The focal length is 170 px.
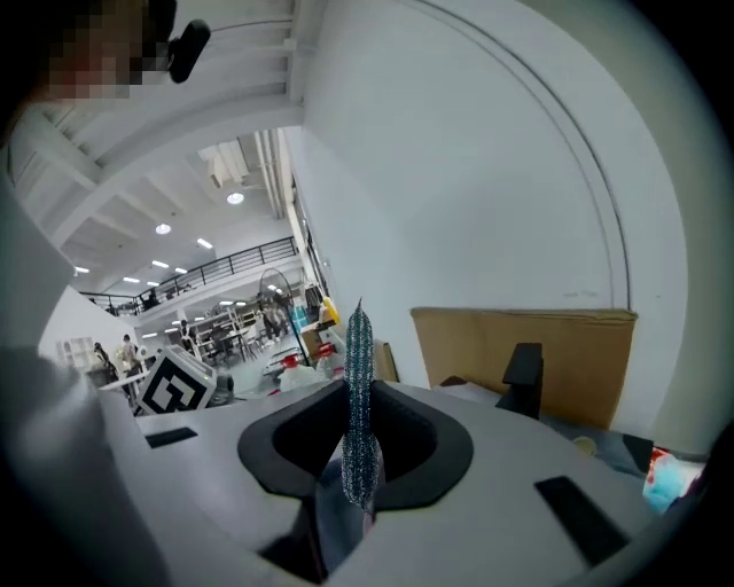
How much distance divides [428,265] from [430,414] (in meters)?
0.48

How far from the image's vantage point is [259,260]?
5.24m

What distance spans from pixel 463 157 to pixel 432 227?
19.0 cm

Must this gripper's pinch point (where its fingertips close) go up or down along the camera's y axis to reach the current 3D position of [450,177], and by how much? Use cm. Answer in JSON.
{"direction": "up", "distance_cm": 31.6}

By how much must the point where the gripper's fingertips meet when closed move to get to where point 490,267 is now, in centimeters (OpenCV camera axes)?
(27.0, -10.4, 21.1)

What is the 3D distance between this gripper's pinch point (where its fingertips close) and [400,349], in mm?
788

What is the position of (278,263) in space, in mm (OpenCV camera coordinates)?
(-2915, -957, 5400)

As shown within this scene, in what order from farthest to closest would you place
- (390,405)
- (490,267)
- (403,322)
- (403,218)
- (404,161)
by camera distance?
(403,322) → (403,218) → (404,161) → (490,267) → (390,405)

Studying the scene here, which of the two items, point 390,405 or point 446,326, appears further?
point 446,326

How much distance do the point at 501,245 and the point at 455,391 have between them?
1.198ft

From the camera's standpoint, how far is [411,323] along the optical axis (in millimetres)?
679

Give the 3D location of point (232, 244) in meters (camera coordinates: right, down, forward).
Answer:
(-4.287, -1.514, 4.684)

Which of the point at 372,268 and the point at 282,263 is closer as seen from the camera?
the point at 372,268

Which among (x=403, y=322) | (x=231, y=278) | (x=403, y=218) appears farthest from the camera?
(x=231, y=278)

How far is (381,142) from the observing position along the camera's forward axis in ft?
1.59

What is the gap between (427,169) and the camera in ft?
1.24

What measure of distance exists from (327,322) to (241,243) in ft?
15.49

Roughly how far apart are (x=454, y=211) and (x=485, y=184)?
9.7cm

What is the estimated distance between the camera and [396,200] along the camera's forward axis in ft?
1.75

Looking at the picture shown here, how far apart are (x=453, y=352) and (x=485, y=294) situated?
22.0 cm

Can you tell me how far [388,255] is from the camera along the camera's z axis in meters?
0.70

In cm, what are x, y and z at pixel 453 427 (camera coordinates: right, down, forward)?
(3.4, 5.2, 5.2)

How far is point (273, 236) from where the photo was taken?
5206mm

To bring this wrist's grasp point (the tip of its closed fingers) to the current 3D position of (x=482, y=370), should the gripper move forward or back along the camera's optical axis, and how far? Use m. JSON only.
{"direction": "forward", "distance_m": 0.275}

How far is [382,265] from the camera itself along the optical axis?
2.521ft

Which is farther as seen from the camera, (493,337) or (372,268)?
(372,268)

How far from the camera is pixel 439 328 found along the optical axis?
1.665ft
